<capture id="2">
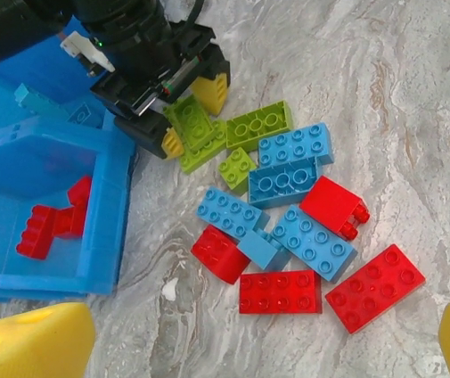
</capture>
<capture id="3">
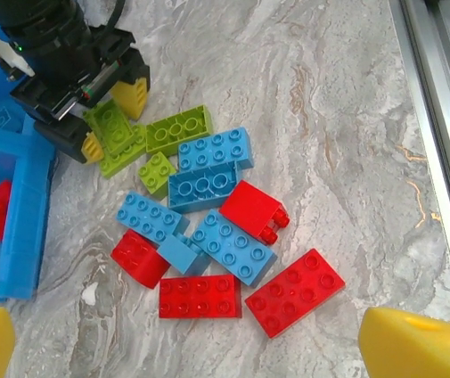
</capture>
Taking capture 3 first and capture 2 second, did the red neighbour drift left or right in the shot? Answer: Right.
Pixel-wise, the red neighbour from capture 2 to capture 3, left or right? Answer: Left.
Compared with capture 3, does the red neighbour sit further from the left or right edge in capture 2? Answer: Left.
